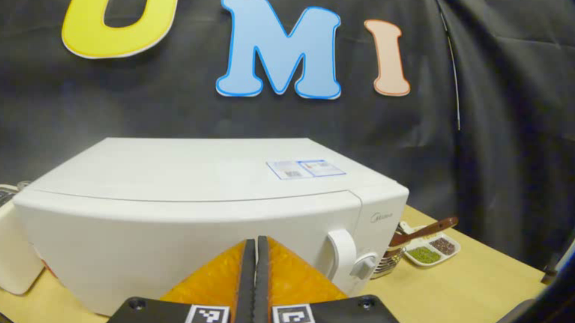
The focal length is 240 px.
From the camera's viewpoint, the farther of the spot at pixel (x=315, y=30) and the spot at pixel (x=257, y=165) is the spot at pixel (x=315, y=30).
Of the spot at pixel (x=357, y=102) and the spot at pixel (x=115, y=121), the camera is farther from the spot at pixel (x=357, y=102).
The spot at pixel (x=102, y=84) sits 392mm from the camera.
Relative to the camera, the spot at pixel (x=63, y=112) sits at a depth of 358mm.
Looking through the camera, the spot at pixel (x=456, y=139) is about 951mm away.
